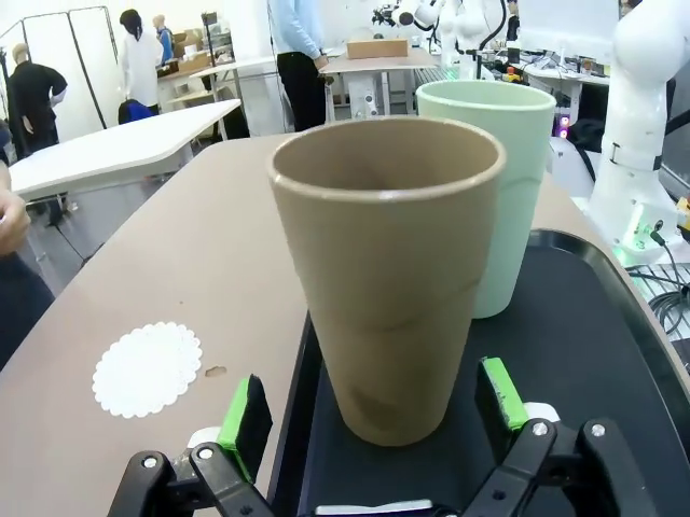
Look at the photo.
**Question:** Give the range difference of the point at (55, 241) relative to the point at (601, 373). Use a full sentence.
**Answer:** From the viewpoint, the point at (55, 241) is farther than the point at (601, 373) by approximately 233.1 cm.

**Question:** camera distance: the point at (51, 30) less than the point at (413, 408)?
**Answer:** No.

**Question:** From the camera, how far is the point at (77, 113)? Use a full sentence.
**Answer:** By my estimate, the point at (77, 113) is 369.6 cm from the camera.

**Question:** Which is closer to where the photo was taken from, the point at (184, 491) or the point at (122, 278)? Use a full sentence.
**Answer:** The nearer to the camera, of the point at (184, 491) and the point at (122, 278), is the point at (184, 491).

**Question:** How long would a straight line from the point at (51, 30) to the point at (55, 241) be? Use a full sentence.
**Answer:** The direct distance between the point at (51, 30) and the point at (55, 241) works out to 278.3 cm.

